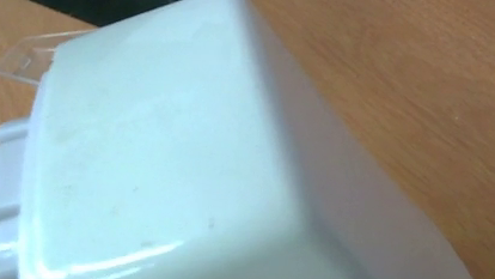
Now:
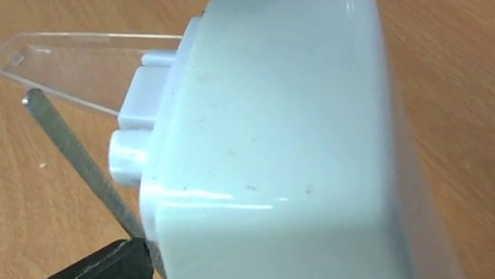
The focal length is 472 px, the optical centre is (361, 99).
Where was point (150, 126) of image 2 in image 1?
moved
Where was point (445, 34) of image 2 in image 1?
out of view
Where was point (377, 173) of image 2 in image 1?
moved
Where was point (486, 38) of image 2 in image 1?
out of view
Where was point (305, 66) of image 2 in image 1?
moved
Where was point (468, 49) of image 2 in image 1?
[454, 4]
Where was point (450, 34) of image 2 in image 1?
out of view
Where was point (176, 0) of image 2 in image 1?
out of view
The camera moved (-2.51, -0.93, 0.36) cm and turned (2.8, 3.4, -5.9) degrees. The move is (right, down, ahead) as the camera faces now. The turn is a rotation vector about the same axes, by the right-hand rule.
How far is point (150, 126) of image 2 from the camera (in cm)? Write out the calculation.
Match in image 1: it moved, so can't triangulate
Estimated depth: about 5.6 cm
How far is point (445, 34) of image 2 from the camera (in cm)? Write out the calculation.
Match in image 1: out of view, so can't triangulate
Estimated depth: about 36.0 cm
